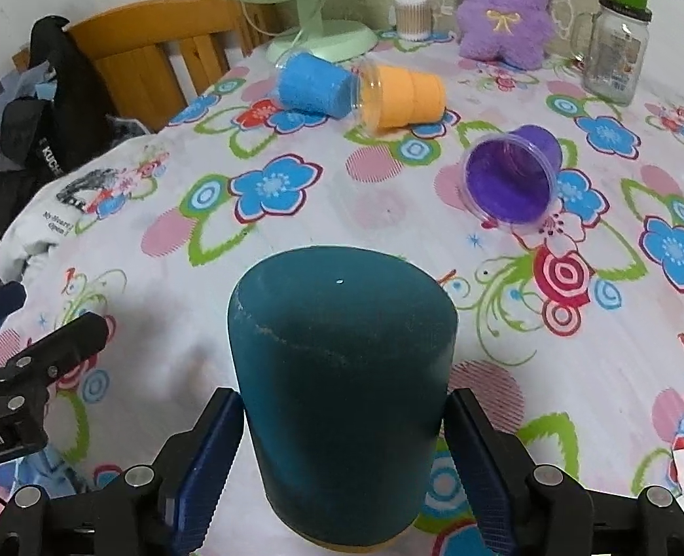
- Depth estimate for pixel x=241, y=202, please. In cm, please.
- Roughly 35.2 cm.
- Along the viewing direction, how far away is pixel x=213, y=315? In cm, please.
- Close to 28.2 cm.
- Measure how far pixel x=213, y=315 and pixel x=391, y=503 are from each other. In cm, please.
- Around 21.0 cm.
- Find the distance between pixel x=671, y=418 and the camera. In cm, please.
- Estimated at 18.6 cm.
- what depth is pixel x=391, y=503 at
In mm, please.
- I'd estimate 106 mm.
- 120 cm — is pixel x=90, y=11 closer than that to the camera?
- Yes.
